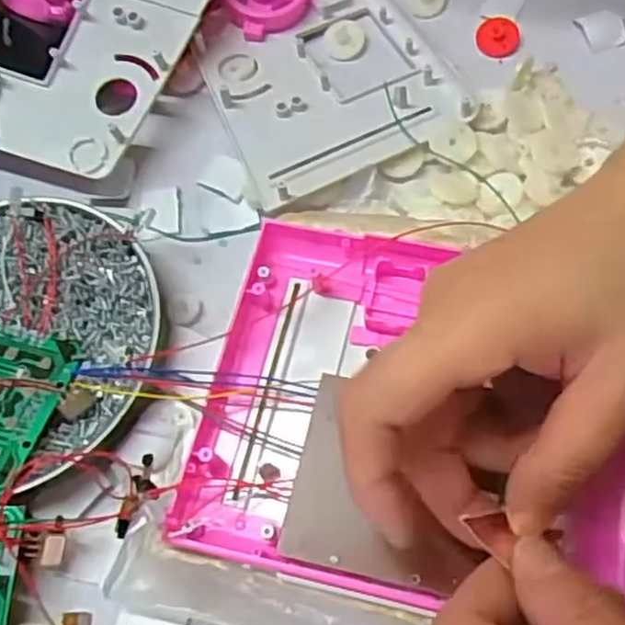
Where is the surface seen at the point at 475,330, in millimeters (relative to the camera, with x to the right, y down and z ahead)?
(44, 5, 190)

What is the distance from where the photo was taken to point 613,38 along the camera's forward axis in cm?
37.0

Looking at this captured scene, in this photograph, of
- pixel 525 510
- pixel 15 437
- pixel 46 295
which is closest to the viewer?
pixel 525 510

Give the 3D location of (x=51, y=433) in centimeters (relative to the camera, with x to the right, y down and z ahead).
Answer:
(-10.7, 5.0, 31.1)

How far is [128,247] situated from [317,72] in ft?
0.461

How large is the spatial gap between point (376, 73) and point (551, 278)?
0.742 feet

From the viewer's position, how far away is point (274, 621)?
257 mm

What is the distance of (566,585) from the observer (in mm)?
187

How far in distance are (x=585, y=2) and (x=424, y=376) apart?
293 millimetres

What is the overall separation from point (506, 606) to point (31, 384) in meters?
0.214

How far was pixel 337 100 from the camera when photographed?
37.1cm

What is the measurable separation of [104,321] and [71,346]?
17mm

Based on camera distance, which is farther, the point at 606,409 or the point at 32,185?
the point at 32,185

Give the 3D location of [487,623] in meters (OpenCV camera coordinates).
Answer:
(0.047, 0.082, 0.191)

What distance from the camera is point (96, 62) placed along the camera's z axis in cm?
37.1

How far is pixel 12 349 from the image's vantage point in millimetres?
324

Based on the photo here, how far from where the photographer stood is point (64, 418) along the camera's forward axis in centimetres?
31.3

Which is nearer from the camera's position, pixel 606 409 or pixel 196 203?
pixel 606 409

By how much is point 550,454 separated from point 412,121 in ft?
0.662

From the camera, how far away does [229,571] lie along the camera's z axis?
261 mm

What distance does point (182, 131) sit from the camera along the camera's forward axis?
1.264 feet

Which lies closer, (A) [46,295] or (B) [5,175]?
(A) [46,295]

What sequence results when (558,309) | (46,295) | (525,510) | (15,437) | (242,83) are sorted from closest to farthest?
(558,309)
(525,510)
(15,437)
(46,295)
(242,83)
